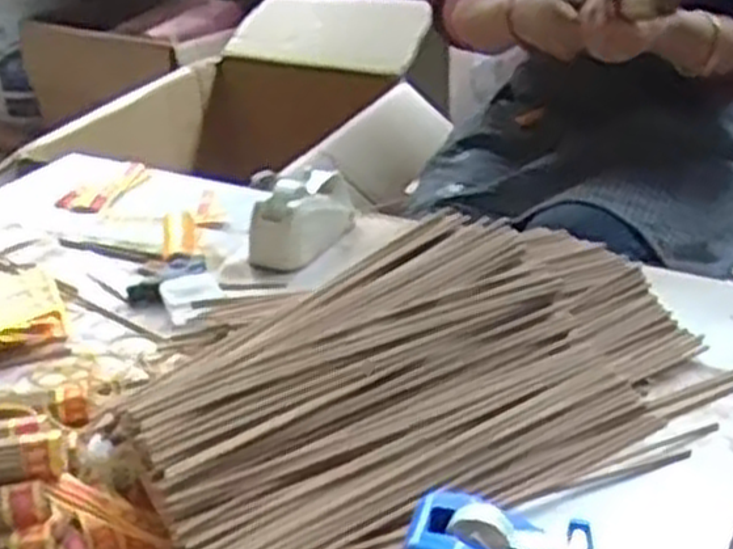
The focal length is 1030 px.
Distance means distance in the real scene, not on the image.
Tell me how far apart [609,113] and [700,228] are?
0.189m

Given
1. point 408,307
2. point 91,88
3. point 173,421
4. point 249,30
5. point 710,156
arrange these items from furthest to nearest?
point 91,88, point 249,30, point 710,156, point 408,307, point 173,421

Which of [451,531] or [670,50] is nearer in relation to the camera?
[451,531]

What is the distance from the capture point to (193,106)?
1.474m

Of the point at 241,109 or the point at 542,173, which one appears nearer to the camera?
the point at 542,173

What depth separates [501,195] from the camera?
1042 mm

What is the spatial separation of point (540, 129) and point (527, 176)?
150 millimetres

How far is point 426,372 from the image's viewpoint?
664mm

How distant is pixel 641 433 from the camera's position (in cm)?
67.7

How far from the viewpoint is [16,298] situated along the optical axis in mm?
844

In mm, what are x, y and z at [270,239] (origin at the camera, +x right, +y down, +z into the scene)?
(-84, -31, 908)

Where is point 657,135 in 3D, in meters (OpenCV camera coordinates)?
(0.325, -0.155, 1.137)

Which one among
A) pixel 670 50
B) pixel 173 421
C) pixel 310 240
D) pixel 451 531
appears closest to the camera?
pixel 451 531

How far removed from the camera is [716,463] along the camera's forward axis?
65.2 centimetres

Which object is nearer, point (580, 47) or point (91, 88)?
point (580, 47)

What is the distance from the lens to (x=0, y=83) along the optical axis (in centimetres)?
242.0

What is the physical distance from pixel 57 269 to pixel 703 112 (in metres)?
0.677

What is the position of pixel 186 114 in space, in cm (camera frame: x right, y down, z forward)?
(-25.2, -22.4, 145.4)

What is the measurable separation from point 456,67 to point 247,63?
0.683m

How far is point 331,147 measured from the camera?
1183 mm

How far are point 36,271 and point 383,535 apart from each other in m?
0.461

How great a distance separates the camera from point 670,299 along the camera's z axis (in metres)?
0.789

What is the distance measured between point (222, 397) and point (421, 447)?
4.99 inches
